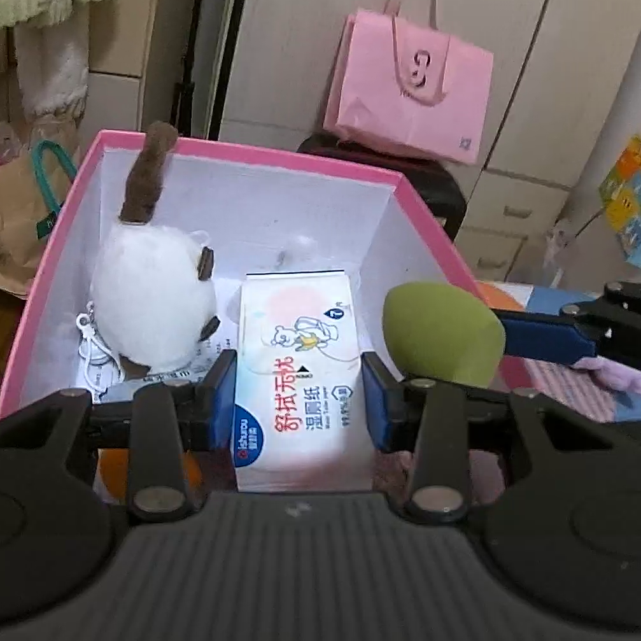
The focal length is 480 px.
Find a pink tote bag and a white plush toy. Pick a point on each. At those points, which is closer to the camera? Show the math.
Pink tote bag: at (408, 91), depth ≈ 88.1 cm
White plush toy: at (154, 296), depth ≈ 23.3 cm
Comparison: 23.3 < 88.1
Answer: white plush toy
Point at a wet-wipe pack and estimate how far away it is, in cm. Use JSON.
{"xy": [298, 416], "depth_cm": 13.2}
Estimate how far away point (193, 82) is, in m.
1.191
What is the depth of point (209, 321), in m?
0.255
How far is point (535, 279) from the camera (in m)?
1.268
